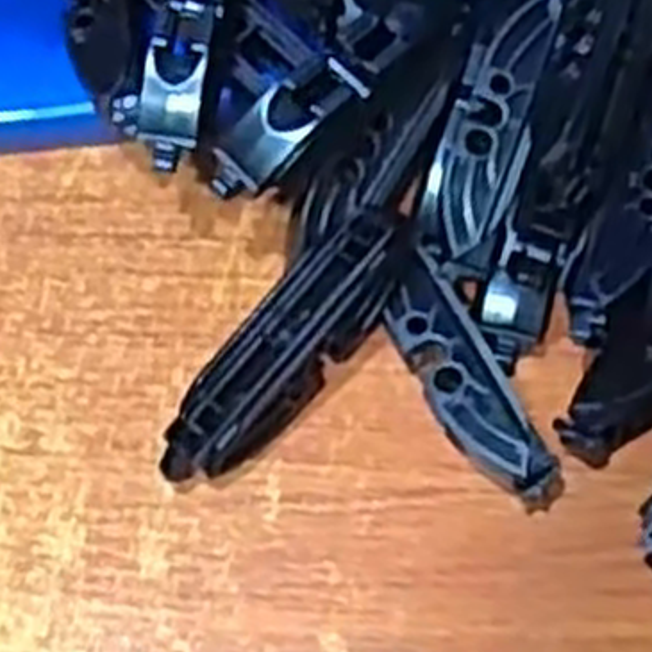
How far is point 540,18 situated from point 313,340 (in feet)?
0.33

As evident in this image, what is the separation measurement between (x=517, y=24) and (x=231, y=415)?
0.397 ft

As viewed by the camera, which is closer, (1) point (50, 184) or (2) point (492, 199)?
(2) point (492, 199)

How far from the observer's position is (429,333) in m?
0.35

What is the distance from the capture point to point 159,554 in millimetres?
341

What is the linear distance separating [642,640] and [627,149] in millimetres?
114

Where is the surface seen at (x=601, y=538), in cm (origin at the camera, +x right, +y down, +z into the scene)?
(6.4, 4.9, 34.1)

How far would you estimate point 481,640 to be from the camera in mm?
332

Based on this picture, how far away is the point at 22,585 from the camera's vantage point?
13.29 inches

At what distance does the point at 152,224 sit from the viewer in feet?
1.26

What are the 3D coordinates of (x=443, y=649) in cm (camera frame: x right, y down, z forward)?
(2.7, 7.3, 33.1)

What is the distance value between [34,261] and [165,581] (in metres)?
0.10

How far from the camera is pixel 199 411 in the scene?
0.34 m

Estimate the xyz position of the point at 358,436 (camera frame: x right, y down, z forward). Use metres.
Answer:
(0.008, 0.027, 0.355)

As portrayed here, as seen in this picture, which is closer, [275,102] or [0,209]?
[275,102]

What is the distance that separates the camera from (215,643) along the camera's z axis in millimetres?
332

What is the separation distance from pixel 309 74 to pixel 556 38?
0.202ft

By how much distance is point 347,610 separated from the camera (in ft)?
1.10

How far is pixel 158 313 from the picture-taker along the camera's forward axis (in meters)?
0.37

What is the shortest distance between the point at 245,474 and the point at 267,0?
0.12 meters

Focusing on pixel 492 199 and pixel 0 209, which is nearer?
pixel 492 199
